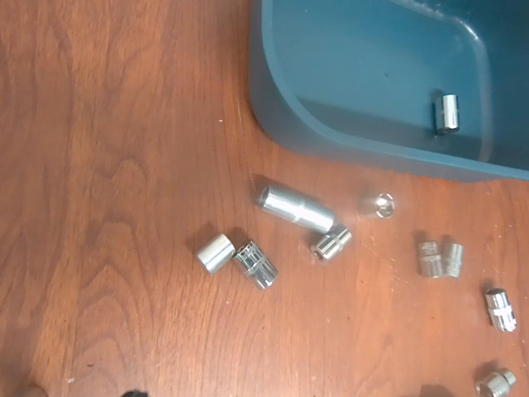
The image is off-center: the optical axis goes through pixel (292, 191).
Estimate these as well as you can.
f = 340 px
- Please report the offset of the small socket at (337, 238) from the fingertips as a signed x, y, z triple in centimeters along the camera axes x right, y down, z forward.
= (3.2, -2.6, 13.3)
